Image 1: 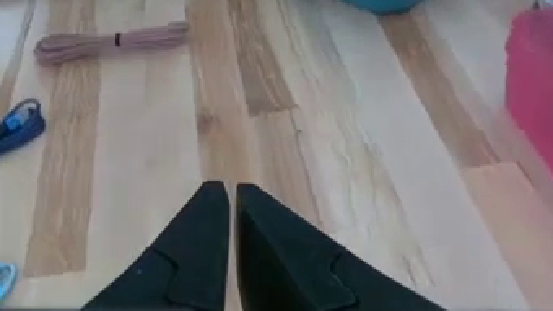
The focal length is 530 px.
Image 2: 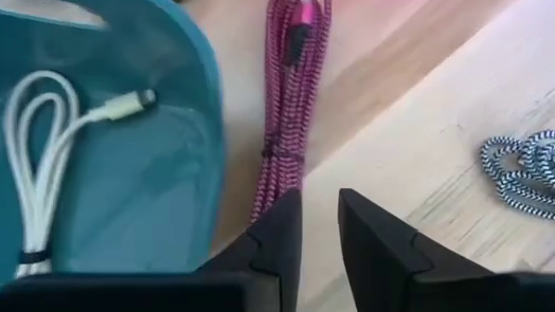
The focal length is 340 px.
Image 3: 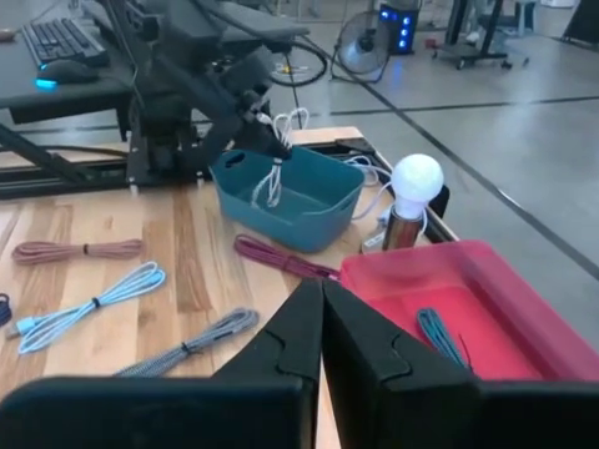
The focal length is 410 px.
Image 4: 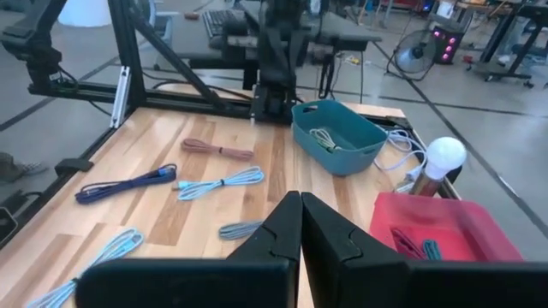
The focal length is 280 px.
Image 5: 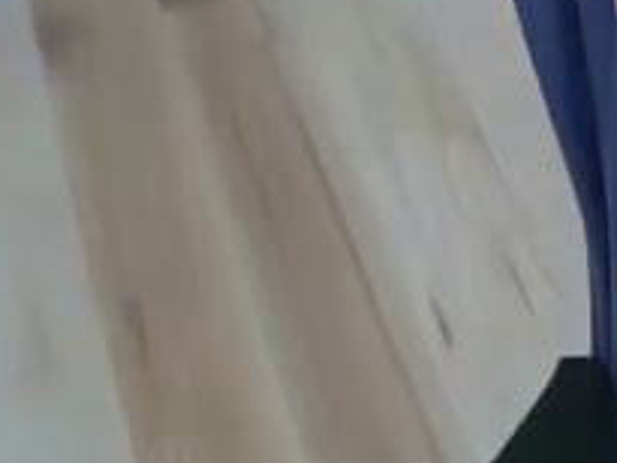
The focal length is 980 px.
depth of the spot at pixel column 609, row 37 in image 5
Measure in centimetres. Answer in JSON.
{"estimate_cm": 8.7}
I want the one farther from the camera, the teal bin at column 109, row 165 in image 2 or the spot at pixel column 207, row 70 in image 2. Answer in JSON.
{"estimate": "teal bin at column 109, row 165 in image 2"}
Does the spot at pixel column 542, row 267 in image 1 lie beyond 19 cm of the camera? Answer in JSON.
{"estimate": true}
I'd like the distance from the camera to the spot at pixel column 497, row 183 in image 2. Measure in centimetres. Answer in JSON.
{"estimate_cm": 15.3}
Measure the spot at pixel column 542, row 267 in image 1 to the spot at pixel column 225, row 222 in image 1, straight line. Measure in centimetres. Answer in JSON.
{"estimate_cm": 30.9}
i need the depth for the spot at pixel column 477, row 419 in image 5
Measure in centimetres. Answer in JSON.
{"estimate_cm": 27.9}
